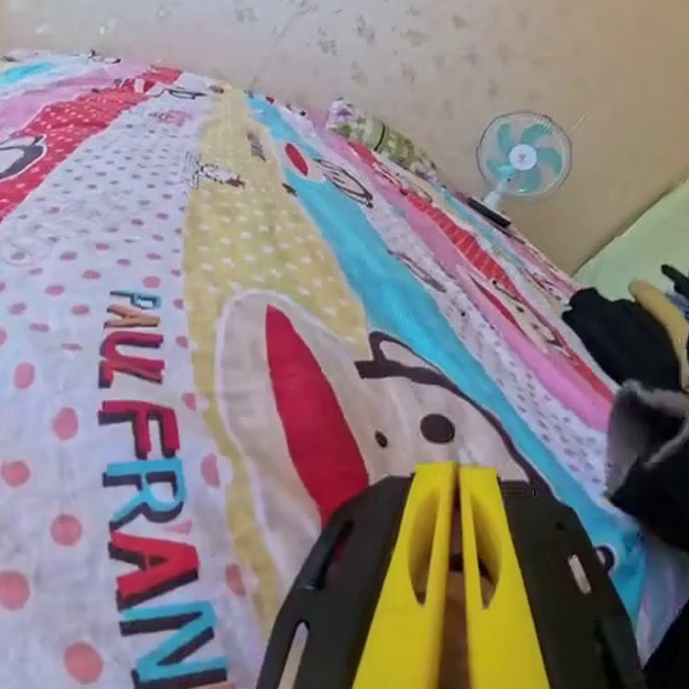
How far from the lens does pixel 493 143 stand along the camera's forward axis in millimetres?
1421

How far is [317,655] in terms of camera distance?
59 mm

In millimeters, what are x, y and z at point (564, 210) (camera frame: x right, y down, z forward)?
(1039, -751, 1820)

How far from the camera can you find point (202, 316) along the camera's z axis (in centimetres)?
18.4

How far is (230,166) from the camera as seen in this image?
420 mm

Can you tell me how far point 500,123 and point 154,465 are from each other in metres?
1.660

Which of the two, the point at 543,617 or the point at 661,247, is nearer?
the point at 543,617

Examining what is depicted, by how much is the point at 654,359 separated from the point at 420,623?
0.749 meters

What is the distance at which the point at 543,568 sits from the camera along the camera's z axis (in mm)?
68

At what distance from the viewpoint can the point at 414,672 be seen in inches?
2.02

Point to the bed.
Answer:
(61,350)

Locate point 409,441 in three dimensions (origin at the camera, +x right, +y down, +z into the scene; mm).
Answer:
(29, 44, 177)

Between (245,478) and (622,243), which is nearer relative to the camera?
(245,478)

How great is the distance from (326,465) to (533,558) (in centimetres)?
8.4

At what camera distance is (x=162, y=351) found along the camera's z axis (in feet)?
0.501

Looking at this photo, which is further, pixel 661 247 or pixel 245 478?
pixel 661 247

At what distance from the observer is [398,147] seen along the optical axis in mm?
1369

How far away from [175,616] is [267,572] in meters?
0.028
